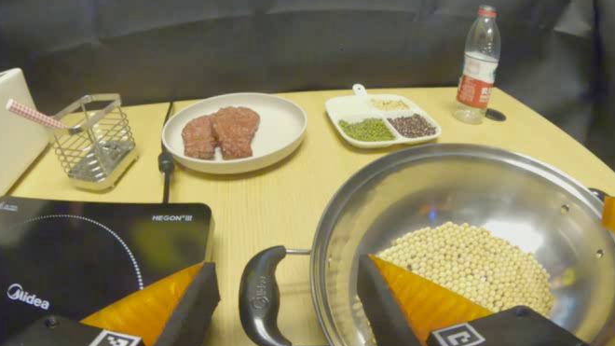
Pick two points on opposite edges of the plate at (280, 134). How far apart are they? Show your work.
True size ≈ 21.7 cm
Opposite edges: (162, 142), (305, 124)
Size in pixels = √((305 - 162)² + (142 - 124)²) = 144 px
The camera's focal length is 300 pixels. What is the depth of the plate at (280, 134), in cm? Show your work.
Distance = focal length · true size / size in pixels = 300 · 21.7 / 144 = 45.2 cm
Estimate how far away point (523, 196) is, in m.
0.212
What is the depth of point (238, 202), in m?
0.321
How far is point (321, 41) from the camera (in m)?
0.551
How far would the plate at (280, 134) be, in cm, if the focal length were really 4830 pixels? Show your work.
Distance = focal length · true size / size in pixels = 4830 · 21.7 / 144 = 727.9 cm
